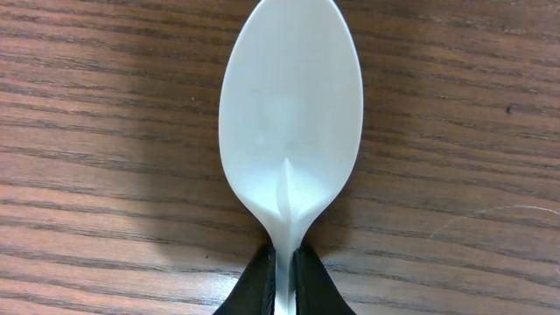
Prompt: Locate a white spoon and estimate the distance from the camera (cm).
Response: 289,114, 8.0 cm

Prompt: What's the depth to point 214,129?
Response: Roughly 8.6 cm.

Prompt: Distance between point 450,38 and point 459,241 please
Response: Roughly 6.6 cm.

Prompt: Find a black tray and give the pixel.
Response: This image doesn't seem to have a black tray in it.

